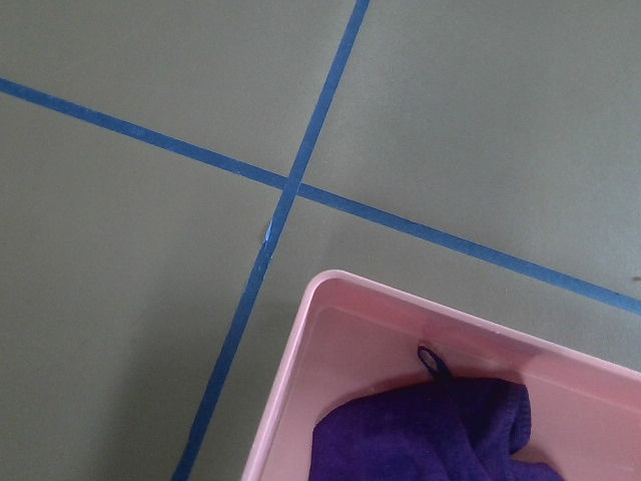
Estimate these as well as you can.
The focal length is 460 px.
In camera coordinates, the surface at (58, 212) has a depth of 32.9 cm.
distance from the surface at (152, 277) to the surface at (124, 171) is roughly 8.1 cm
The distance from the camera to the surface at (116, 282) is 32.1 cm.
The actual distance between the surface at (412, 256) and the surface at (239, 134) is close to 15.6 cm.
The surface at (124, 171) has a depth from the camera of 33.7 cm.
The real-world distance between the surface at (116, 282) and the surface at (561, 342) is approximately 31.4 cm.
The surface at (561, 342) lies at roughly 32.7 cm from the camera.
